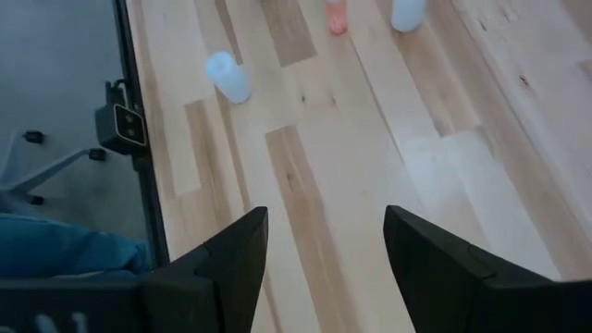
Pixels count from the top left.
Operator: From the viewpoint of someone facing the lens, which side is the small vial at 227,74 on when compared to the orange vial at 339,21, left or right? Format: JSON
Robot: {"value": "right"}
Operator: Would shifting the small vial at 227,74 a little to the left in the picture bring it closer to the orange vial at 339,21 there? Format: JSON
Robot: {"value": "no"}
